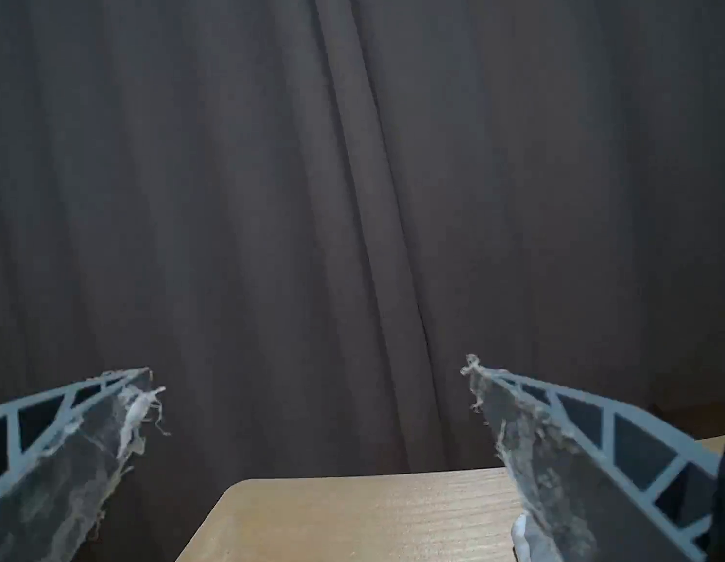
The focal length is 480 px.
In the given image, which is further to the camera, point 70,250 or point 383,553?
point 70,250

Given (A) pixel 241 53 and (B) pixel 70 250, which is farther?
(B) pixel 70 250

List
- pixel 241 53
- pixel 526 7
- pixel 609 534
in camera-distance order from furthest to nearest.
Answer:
pixel 241 53 → pixel 526 7 → pixel 609 534

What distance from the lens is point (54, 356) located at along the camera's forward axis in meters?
1.082

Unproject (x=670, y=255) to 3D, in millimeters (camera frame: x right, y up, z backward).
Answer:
(571, 41, -856)

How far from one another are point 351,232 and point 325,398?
1.163 ft

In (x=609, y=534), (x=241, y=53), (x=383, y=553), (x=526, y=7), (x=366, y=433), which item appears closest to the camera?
(x=609, y=534)

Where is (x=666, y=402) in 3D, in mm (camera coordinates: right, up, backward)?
(604, -244, -918)

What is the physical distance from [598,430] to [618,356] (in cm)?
93.8

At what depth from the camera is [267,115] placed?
0.878 metres

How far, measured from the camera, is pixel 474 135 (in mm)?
847

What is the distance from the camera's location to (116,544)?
1.176 m

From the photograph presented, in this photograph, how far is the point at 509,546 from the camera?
280 millimetres

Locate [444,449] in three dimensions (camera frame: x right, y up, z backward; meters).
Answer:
(0.168, -0.342, -0.969)

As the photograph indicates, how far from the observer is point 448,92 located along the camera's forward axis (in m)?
0.836

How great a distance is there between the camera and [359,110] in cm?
84.0

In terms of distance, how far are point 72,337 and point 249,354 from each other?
1.533 feet

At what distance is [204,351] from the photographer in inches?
39.82

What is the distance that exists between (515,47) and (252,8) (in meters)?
0.497

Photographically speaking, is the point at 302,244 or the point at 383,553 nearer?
the point at 383,553

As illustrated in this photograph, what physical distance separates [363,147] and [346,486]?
0.628 meters

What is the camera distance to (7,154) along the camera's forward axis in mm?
1002

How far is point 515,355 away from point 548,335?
72 millimetres
